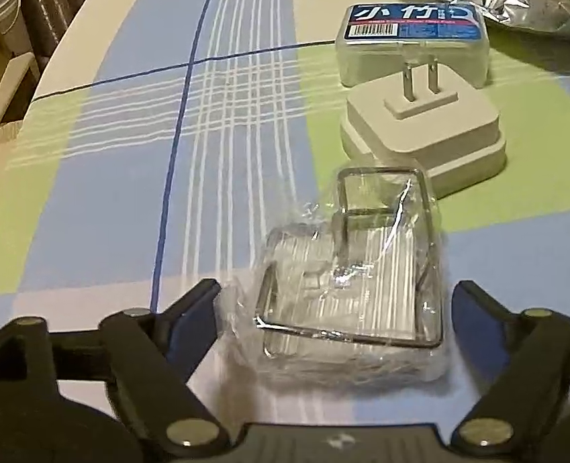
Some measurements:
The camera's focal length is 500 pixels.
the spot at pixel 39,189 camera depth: 25.8 centimeters
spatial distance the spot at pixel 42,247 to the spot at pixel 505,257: 20.9 centimeters
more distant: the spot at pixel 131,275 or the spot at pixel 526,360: The spot at pixel 131,275
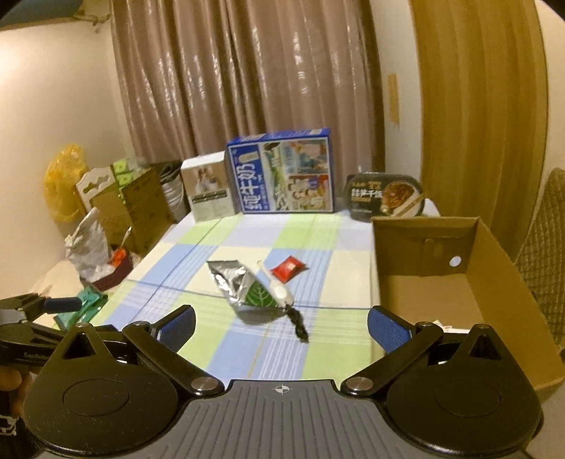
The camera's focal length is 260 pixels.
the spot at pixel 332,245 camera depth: 59.9 centimeters
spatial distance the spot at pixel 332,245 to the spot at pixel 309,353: 28.7 centimeters
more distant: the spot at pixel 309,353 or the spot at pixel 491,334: The spot at pixel 309,353
